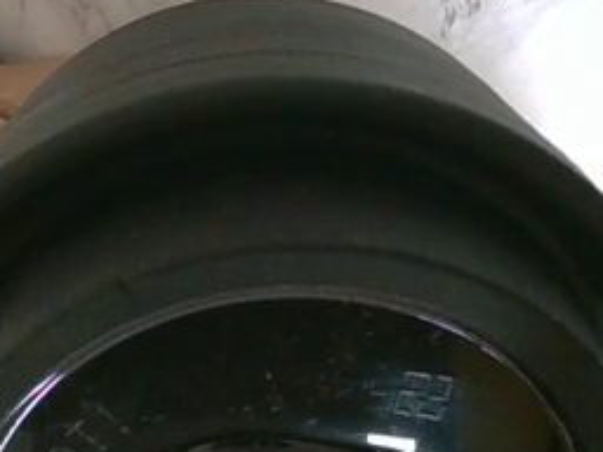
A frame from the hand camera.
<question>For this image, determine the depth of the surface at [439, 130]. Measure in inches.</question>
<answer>3.2 inches</answer>
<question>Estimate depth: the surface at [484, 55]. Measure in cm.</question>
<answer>21.0 centimetres</answer>
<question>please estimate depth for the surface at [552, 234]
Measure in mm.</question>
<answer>88 millimetres</answer>
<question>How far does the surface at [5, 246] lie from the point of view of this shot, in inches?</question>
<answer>3.3 inches</answer>
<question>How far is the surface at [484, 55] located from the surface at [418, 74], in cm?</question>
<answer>12.8 centimetres</answer>
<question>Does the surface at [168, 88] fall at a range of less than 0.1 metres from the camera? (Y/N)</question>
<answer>Y</answer>
